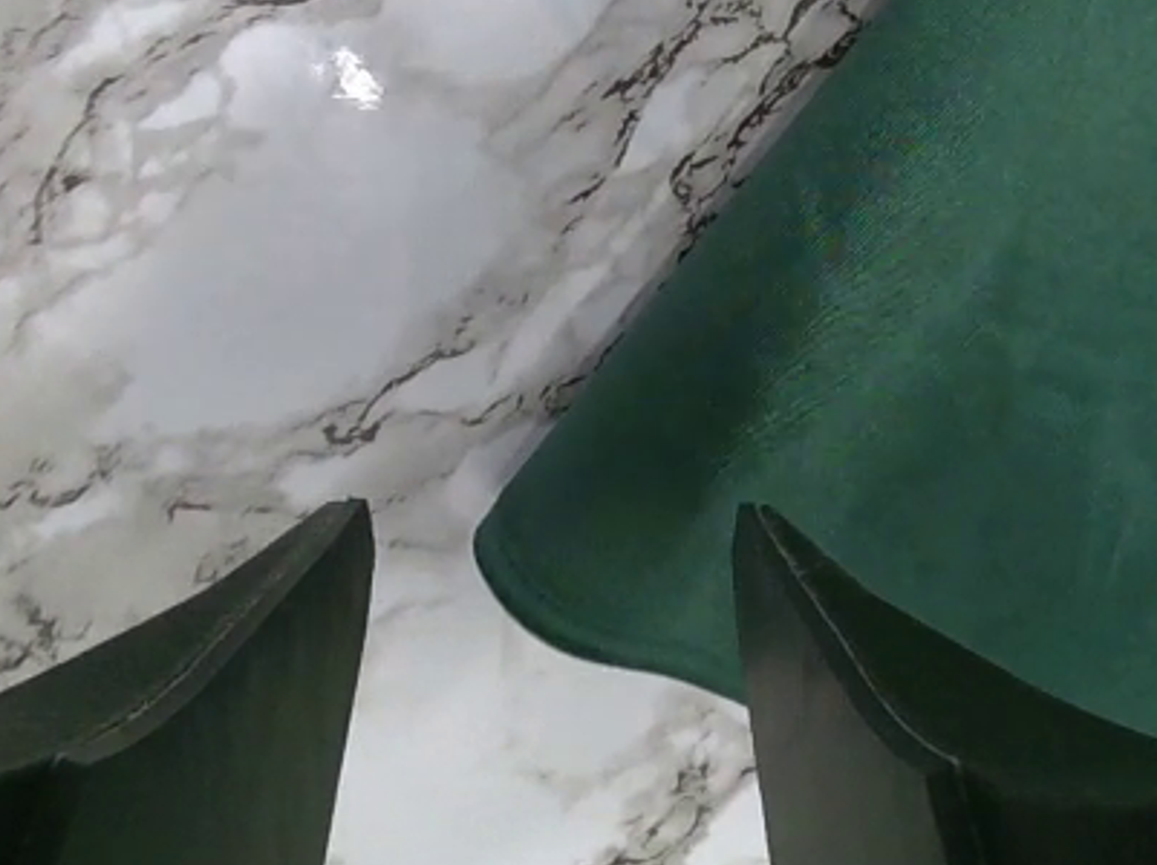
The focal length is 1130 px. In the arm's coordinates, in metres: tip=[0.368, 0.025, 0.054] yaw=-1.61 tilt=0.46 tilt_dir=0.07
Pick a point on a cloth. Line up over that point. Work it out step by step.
Cloth: pixel (1100, 315)
Going straight down, the gripper lands at: (568, 435)
Gap right in the image ≈ 0.081 m
Gap up in the image ≈ 0.018 m
Image right, in the arm's axes = (cos(yaw), sin(yaw)) = (cos(-1.61), sin(-1.61)) = (-0.039, -0.999)
Image up, in the arm's axes = (-sin(yaw), cos(yaw)) = (0.999, -0.039)
Move = gap right × image right + gap up × image up = 0.081 × (-0.039, -0.999) + 0.018 × (0.999, -0.039) = (0.015, -0.082) m
Target = tip + move = (0.368, 0.025) + (0.015, -0.082) = (0.383, -0.057) m
Length of the move = √(0.015² + (-0.082)²) = 0.083 m
Lined up already (within 0.02 m)? 0.083 ≥ 0.02, so no
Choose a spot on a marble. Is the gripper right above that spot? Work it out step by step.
Marble: pixel (209, 87)
Going straight down, the gripper lands at: (568, 435)
Gap right in the image ≈ -0.051 m
Gap up in the image ≈ 0.052 m
Image right, in the arm's axes = (cos(yaw), sin(yaw)) = (cos(-1.61), sin(-1.61)) = (-0.039, -0.999)
Image up, in the arm's axes = (-sin(yaw), cos(yaw)) = (0.999, -0.039)
Move = gap right × image right + gap up × image up = -0.051 × (-0.039, -0.999) + 0.052 × (0.999, -0.039) = (0.054, 0.049) m
Target = tip + move = (0.368, 0.025) + (0.054, 0.049) = (0.422, 0.074) m
Length of the move = √(0.054² + 0.049²) = 0.073 m
Lined up (within 0.02 m)? 0.073 ≥ 0.02, so no
